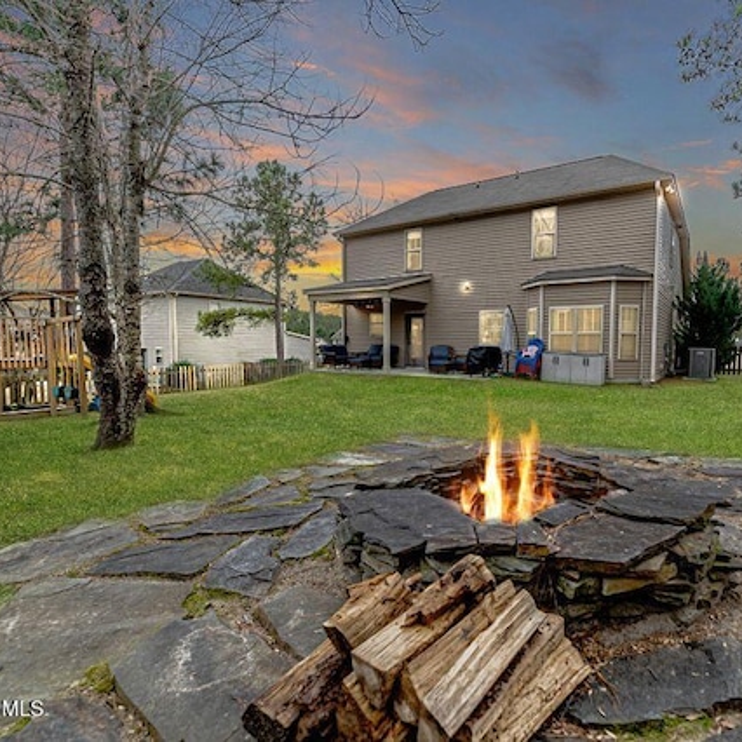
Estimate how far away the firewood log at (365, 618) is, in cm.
168.9
